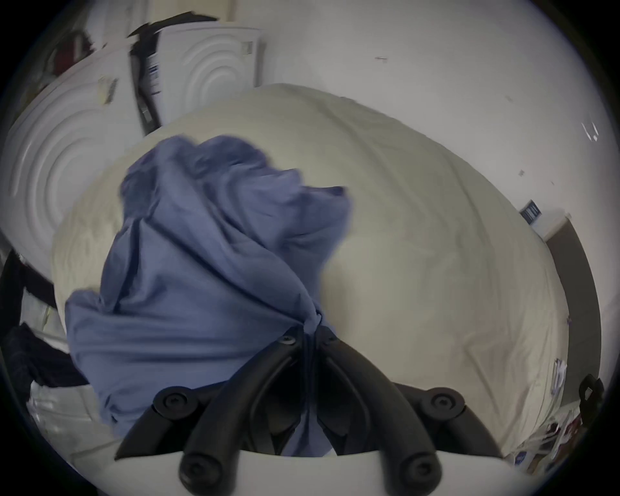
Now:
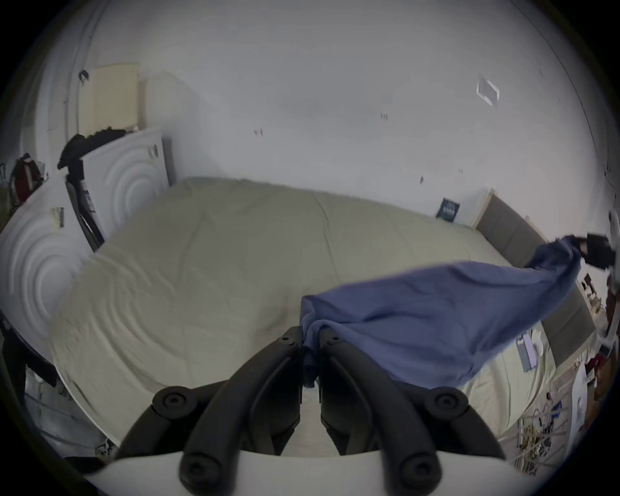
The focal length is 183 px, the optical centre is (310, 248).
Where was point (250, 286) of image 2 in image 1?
[410, 208]
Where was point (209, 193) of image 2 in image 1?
[315, 98]
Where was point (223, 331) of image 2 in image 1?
[387, 261]
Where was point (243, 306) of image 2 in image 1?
[408, 231]
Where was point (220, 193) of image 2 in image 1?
[330, 102]
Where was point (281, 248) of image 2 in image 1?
[427, 178]
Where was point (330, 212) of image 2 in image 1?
[452, 164]
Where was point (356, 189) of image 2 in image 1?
[464, 153]
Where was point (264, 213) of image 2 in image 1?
[392, 136]
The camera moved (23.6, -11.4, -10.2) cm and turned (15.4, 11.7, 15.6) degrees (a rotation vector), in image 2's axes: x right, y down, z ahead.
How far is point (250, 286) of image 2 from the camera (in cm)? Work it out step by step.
Same point in image 1: (410, 208)
Lens distortion: too large to triangulate
Depth ≈ 41.7 cm
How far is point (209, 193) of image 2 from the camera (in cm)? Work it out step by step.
Same point in image 1: (315, 98)
Lens distortion: too large to triangulate
Depth ≈ 74.8 cm
